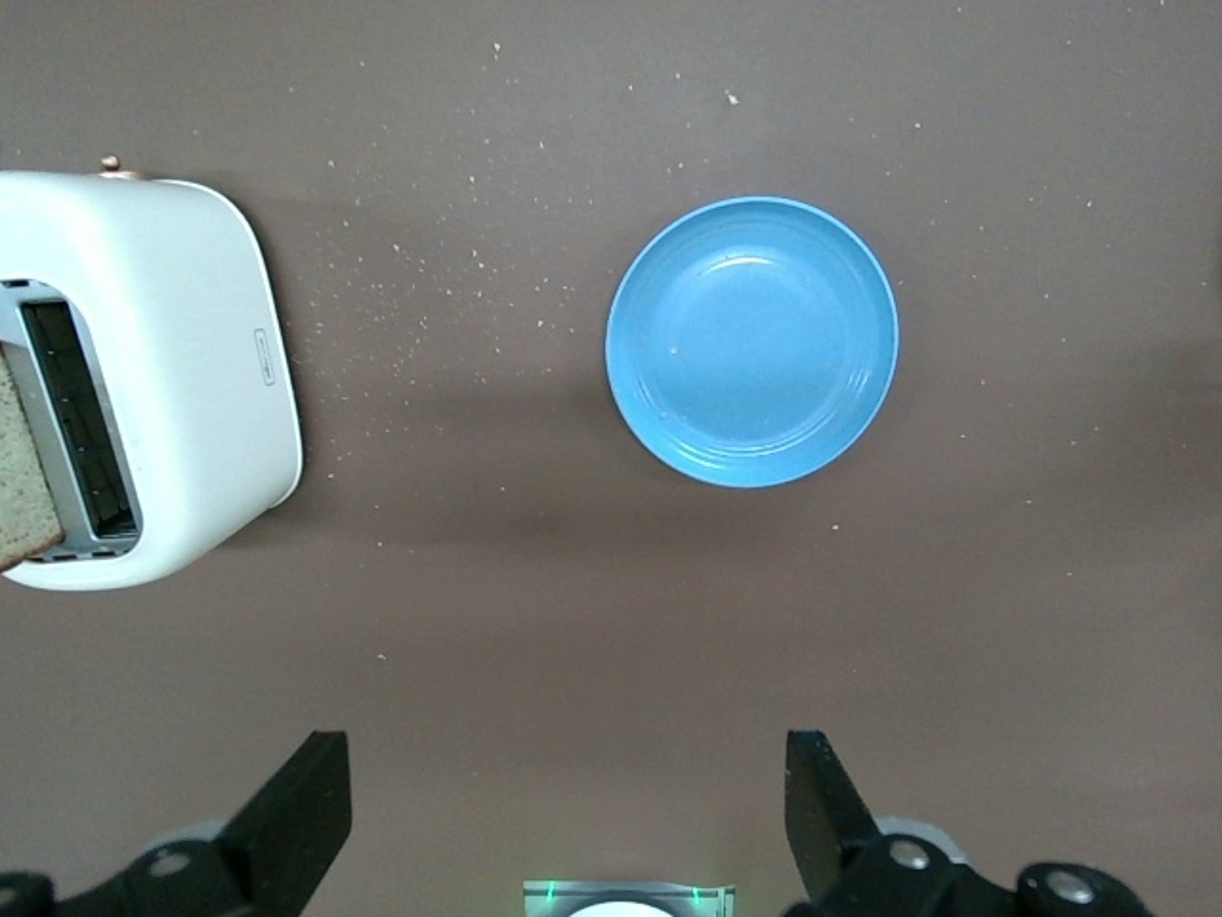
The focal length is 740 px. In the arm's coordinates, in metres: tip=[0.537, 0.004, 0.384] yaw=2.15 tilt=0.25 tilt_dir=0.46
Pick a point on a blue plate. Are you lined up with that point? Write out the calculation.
Blue plate: pixel (753, 329)
Where the gripper would land: (617, 383)
Error right in the image: about 0.095 m
Error up in the image: about 0.034 m
Image right, in the arm's axes = (cos(yaw), sin(yaw)) = (cos(2.15), sin(2.15)) = (-0.547, 0.837)
Image up, in the arm's axes = (-sin(yaw), cos(yaw)) = (-0.837, -0.547)
Move = error right * image right + error up * image up = 0.095 * (-0.547, 0.837) + 0.034 * (-0.837, -0.547) = (-0.080, 0.061) m
New position = tip + move = (0.537, 0.004) + (-0.080, 0.061) = (0.457, 0.065) m
Length of the move = sqrt((-0.080)^2 + 0.061^2) = 0.101 m
Lined up (within 0.02 m)? 0.101 >= 0.02, so no
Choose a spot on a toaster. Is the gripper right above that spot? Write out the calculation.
Toaster: pixel (142, 342)
Where the gripper would land: (617, 383)
Error right in the image: about -0.240 m
Error up in the image: about 0.054 m
Image right, in the arm's axes = (cos(yaw), sin(yaw)) = (cos(2.15), sin(2.15)) = (-0.547, 0.837)
Image up, in the arm's axes = (-sin(yaw), cos(yaw)) = (-0.837, -0.547)
Move = error right * image right + error up * image up = -0.240 * (-0.547, 0.837) + 0.054 * (-0.837, -0.547) = (0.086, -0.230) m
New position = tip + move = (0.537, 0.004) + (0.086, -0.230) = (0.623, -0.226) m
Length of the move = sqrt(0.086^2 + (-0.230)^2) = 0.246 m
Lined up (within 0.02 m)? 0.246 >= 0.02, so no
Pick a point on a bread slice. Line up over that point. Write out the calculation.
Bread slice: pixel (31, 530)
Where the gripper would land: (617, 383)
Error right in the image: about -0.303 m
Error up in the image: about -0.039 m
Image right, in the arm's axes = (cos(yaw), sin(yaw)) = (cos(2.15), sin(2.15)) = (-0.547, 0.837)
Image up, in the arm's axes = (-sin(yaw), cos(yaw)) = (-0.837, -0.547)
Move = error right * image right + error up * image up = -0.303 * (-0.547, 0.837) + (-0.039) * (-0.837, -0.547) = (0.198, -0.232) m
New position = tip + move = (0.537, 0.004) + (0.198, -0.232) = (0.735, -0.228) m
Length of the move = sqrt(0.198^2 + (-0.232)^2) = 0.305 m
Lined up before the move (within 0.02 m)? 0.305 >= 0.02, so no
